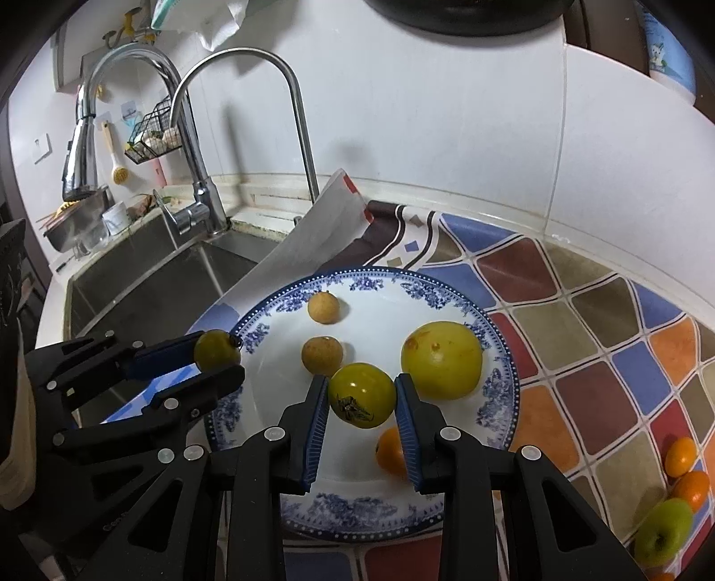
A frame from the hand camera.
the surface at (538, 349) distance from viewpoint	186 millimetres
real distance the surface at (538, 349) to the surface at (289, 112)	413 millimetres
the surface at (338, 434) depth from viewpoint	156 millimetres
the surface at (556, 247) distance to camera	213 millimetres
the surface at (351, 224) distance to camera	305 millimetres
